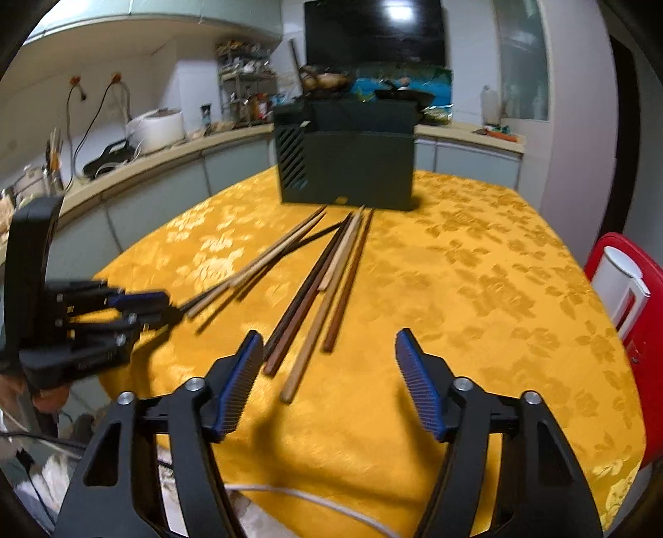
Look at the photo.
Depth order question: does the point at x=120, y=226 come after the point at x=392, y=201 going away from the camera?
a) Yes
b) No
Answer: a
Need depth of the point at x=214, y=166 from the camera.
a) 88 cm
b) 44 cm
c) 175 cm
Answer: a
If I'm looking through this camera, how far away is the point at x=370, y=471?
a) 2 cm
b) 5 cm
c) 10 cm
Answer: c
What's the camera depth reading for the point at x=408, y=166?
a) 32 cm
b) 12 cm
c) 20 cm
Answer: a
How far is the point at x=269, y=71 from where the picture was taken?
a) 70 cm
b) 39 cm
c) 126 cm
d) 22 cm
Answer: c
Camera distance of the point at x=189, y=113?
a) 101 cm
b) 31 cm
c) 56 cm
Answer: a
